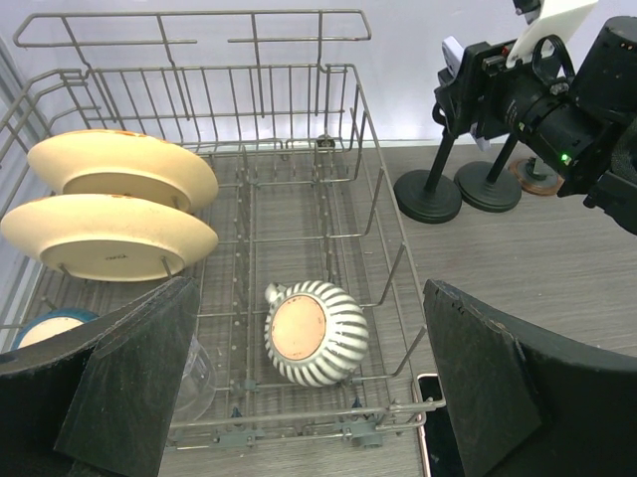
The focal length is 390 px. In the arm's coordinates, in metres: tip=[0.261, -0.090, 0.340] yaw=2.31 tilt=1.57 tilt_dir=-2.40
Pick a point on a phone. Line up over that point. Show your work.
Phone: pixel (439, 447)
Going straight down, the gripper lands at: (301, 413)
Offset right in the image ≈ 0.147 m
Offset up in the image ≈ 0.008 m (as if seen from straight overhead; perspective puts the point's pixel below the landing spot)
Image right, in the arm's axes = (cos(yaw), sin(yaw)) = (cos(2.31), sin(2.31)) = (-0.674, 0.739)
Image up, in the arm's axes = (-sin(yaw), cos(yaw)) = (-0.739, -0.674)
Move = offset right × image right + offset up × image up = 0.147 × (-0.674, 0.739) + 0.008 × (-0.739, -0.674) = (-0.105, 0.103) m
Goal = tip + move = (0.261, -0.090) + (-0.105, 0.103) = (0.156, 0.013) m
Length of the move = √((-0.105)² + 0.103²) = 0.147 m
Lined up to begin with (within 0.02 m)? 0.147 ≥ 0.02, so no
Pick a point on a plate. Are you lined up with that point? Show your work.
Plate: pixel (92, 161)
Going straight down, the gripper lands at: (301, 413)
Offset right in the image ≈ -0.212 m
Offset up in the image ≈ 0.224 m
Image right, in the arm's axes = (cos(yaw), sin(yaw)) = (cos(2.31), sin(2.31)) = (-0.674, 0.739)
Image up, in the arm's axes = (-sin(yaw), cos(yaw)) = (-0.739, -0.674)
Move = offset right × image right + offset up × image up = -0.212 × (-0.674, 0.739) + 0.224 × (-0.739, -0.674) = (-0.023, -0.308) m
Goal = tip + move = (0.261, -0.090) + (-0.023, -0.308) = (0.238, -0.398) m
Length of the move = √((-0.023)² + (-0.308)²) = 0.309 m
Lined up (within 0.02 m)? 0.309 ≥ 0.02, so no
